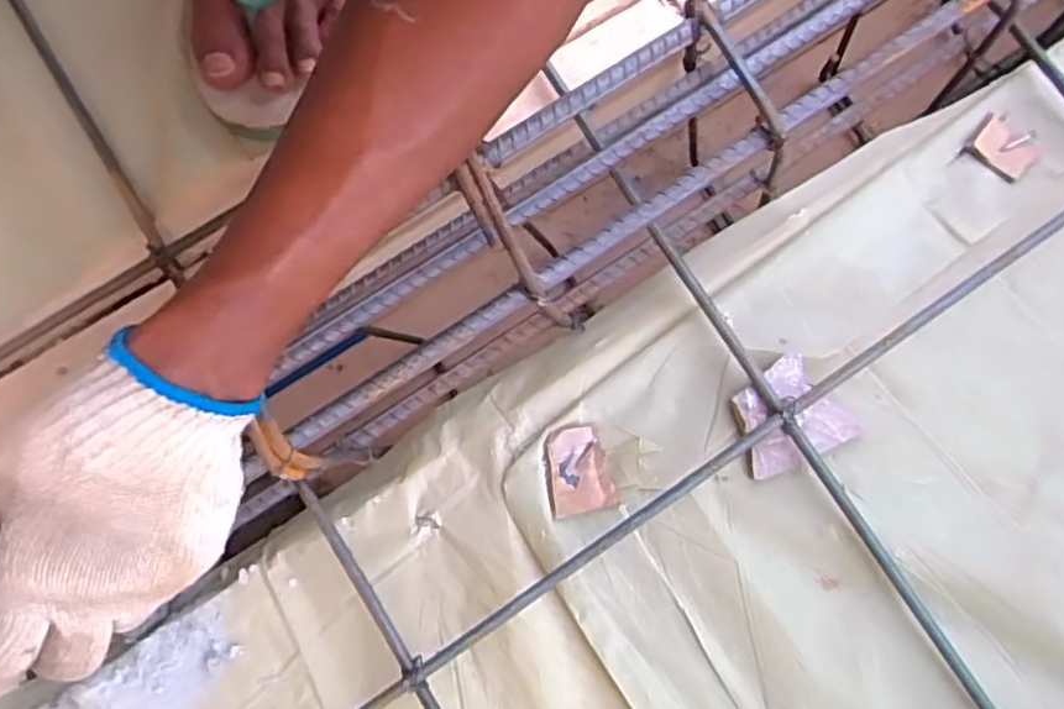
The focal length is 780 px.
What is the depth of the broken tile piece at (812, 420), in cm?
42.6
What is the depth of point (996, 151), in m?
0.461
